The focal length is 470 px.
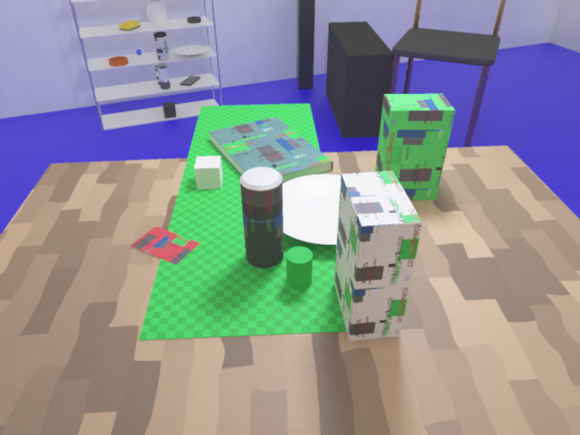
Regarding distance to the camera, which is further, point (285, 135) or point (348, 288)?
point (285, 135)

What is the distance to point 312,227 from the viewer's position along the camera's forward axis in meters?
0.706

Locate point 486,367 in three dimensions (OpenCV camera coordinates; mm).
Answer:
(214, 163, 506)

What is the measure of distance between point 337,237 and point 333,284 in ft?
0.257

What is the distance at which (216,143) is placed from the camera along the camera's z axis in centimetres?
92.3

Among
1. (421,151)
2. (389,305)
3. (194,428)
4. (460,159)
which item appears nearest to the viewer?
(194,428)

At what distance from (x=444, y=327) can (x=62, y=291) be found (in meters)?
0.481

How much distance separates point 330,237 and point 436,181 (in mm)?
209

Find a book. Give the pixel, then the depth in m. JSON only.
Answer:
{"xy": [270, 149], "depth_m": 0.878}

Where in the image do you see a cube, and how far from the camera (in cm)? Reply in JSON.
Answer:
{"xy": [208, 172], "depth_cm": 78.4}

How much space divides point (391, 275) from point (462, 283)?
18.2cm

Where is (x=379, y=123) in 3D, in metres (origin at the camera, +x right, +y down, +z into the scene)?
(0.451, -0.473, 2.349)

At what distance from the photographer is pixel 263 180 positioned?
568 mm

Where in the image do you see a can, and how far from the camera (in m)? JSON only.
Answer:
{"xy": [262, 217], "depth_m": 0.579}

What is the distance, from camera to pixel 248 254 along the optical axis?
0.628 metres

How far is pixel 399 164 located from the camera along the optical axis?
0.732 meters

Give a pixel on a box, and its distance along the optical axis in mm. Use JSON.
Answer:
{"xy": [415, 141], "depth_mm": 709}

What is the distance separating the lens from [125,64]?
236.5 cm

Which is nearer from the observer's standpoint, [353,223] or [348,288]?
[353,223]

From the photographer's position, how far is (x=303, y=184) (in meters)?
0.783

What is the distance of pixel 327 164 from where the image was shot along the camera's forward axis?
0.841m
